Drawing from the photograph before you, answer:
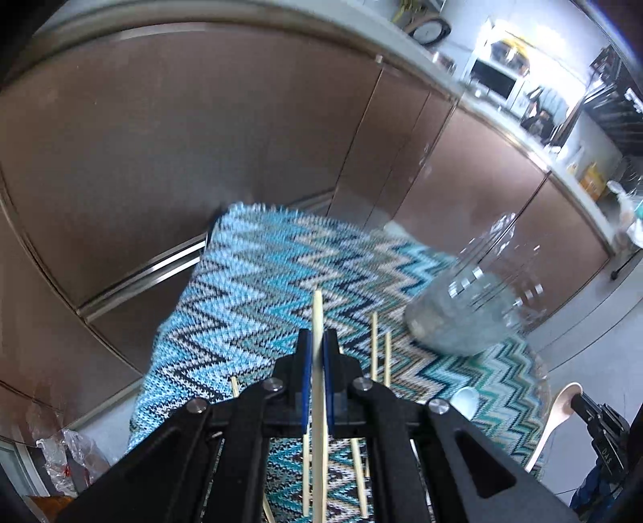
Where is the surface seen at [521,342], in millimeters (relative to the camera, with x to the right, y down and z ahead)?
(392, 138, 342)

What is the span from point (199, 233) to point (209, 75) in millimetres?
232

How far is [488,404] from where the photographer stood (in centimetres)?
25.1

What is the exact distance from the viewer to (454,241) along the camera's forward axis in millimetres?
973

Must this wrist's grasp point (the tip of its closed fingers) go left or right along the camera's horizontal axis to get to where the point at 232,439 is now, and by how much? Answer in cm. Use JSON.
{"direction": "left", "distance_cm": 2.4}

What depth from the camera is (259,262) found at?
0.304m

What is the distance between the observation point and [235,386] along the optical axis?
20.4 cm

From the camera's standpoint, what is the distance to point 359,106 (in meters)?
0.379

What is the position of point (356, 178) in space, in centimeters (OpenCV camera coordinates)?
(9.7, -23.5, 59.2)

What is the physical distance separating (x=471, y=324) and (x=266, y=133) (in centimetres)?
35.3

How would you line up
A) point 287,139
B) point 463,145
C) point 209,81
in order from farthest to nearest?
point 463,145 > point 287,139 > point 209,81

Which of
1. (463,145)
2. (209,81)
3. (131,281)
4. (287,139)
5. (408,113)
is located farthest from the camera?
(463,145)

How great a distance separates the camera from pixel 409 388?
0.813 feet

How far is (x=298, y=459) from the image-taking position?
0.581ft

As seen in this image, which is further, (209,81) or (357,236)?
(357,236)

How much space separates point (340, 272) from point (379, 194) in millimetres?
569

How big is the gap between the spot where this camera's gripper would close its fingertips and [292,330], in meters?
0.136

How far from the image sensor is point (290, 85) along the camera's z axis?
0.840ft

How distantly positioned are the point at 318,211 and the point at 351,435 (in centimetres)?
53.1

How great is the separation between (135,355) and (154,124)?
43.6 cm

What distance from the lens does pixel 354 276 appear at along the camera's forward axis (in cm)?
33.0

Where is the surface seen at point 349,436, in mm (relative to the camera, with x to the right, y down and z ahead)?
(11, 56, 70)

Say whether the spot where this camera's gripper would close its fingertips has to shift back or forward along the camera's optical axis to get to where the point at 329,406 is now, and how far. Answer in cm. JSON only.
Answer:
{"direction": "back", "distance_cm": 5.4}

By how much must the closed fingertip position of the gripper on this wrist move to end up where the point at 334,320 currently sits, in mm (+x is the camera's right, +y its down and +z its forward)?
(18, 22, 151)

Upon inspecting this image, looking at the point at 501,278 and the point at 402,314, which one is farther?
the point at 402,314

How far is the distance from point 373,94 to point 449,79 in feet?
1.284

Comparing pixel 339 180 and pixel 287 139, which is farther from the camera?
pixel 339 180
